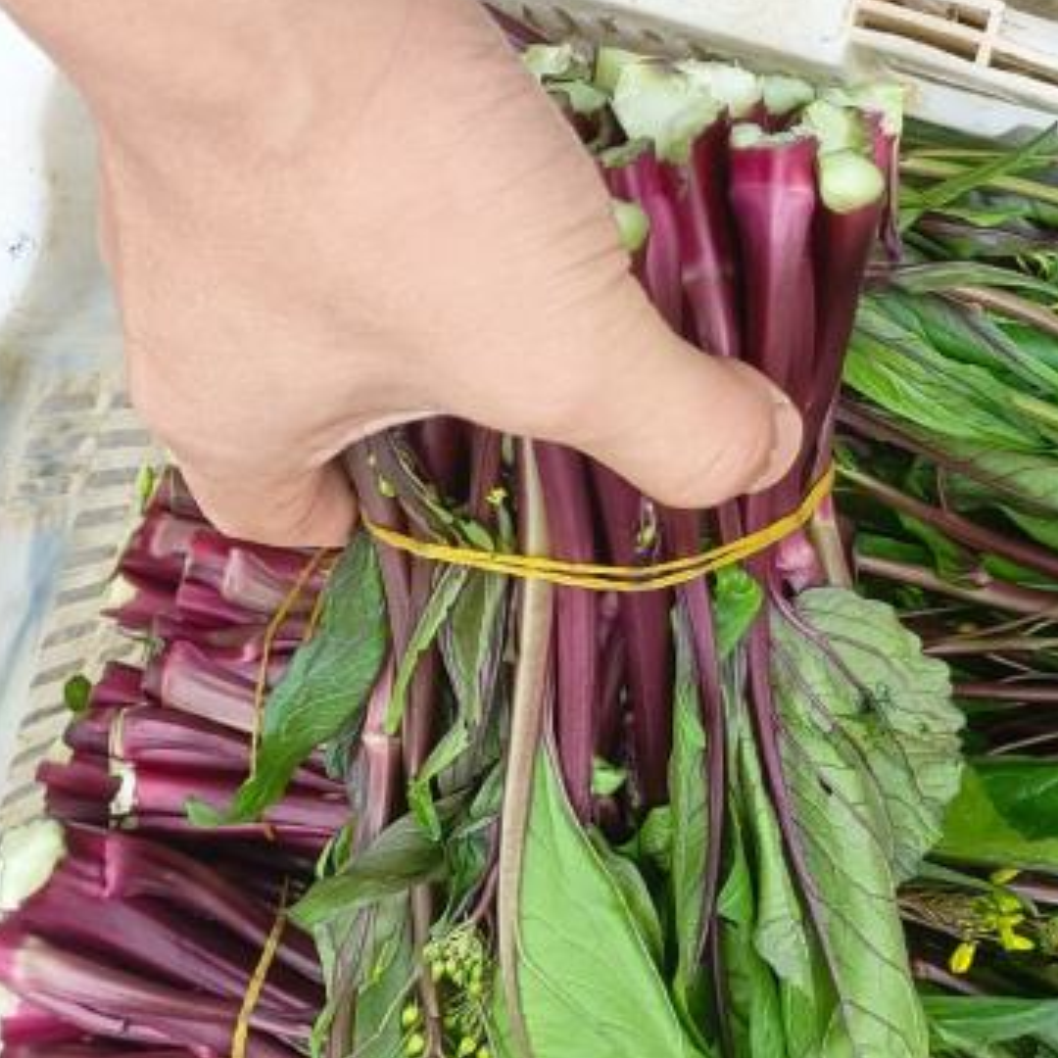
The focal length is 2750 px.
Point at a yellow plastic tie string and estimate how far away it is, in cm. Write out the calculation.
Position in the image: (612, 571)
Edge pixels: (374, 539), (809, 527)
Apparent size = √((809 - 374)² + (539 - 527)²) = 435 px
Physical size ≈ 9.9 cm
Depth = focal length · physical size / apparent size = 2750 · 9.9 / 435 = 62.6 cm
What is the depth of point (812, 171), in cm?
63.9
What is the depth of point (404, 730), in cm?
66.2
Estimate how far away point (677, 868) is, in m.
0.647
